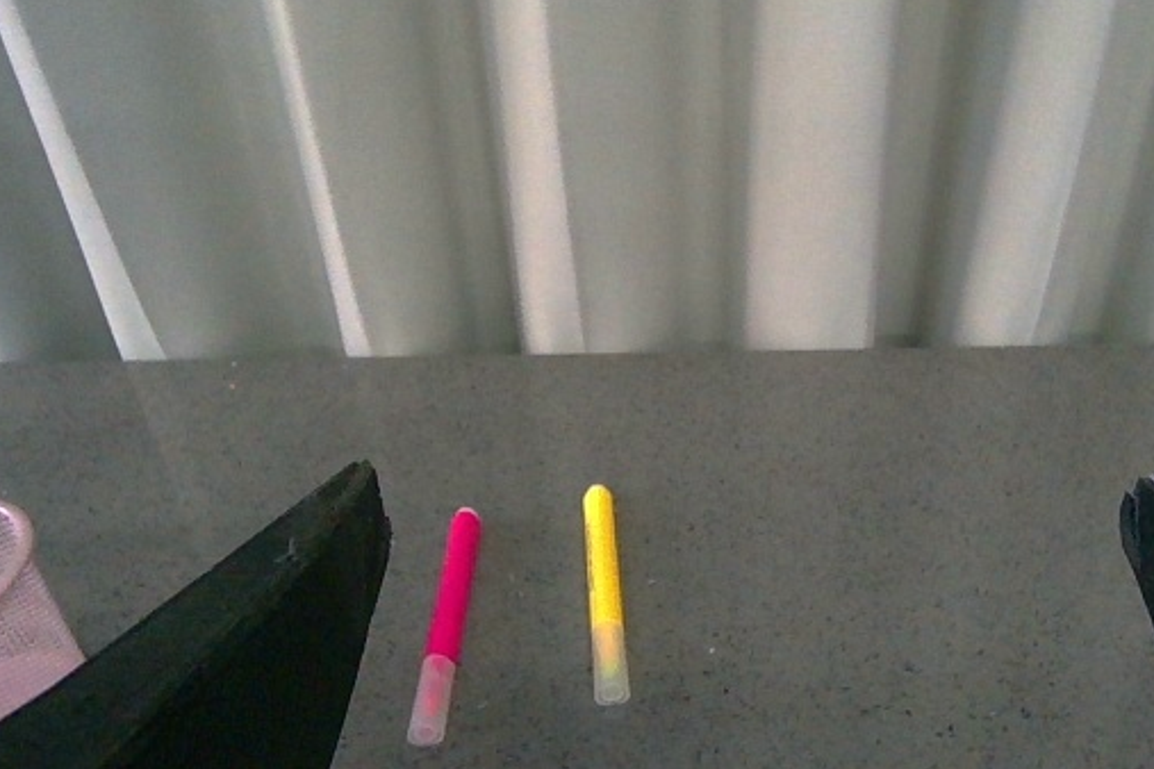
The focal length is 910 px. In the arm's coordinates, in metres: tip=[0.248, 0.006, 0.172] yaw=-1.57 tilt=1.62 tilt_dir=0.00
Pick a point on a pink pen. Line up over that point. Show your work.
Pink pen: pixel (451, 604)
Where the gripper would land: below the image
Gap right in the image ≈ -0.120 m
Gap up in the image ≈ 0.242 m
Image right, in the arm's axes = (cos(yaw), sin(yaw)) = (cos(-1.57), sin(-1.57)) = (0.001, -1.000)
Image up, in the arm's axes = (-sin(yaw), cos(yaw)) = (1.000, 0.001)
Move = gap right × image right + gap up × image up = -0.120 × (0.001, -1.000) + 0.242 × (1.000, 0.001) = (0.242, 0.120) m
Goal = tip + move = (0.248, 0.006) + (0.242, 0.120) = (0.490, 0.126) m
Length of the move = √(0.242² + 0.120²) = 0.270 m
Lined up before moving (within 0.02 m)? 0.270 ≥ 0.02, so no
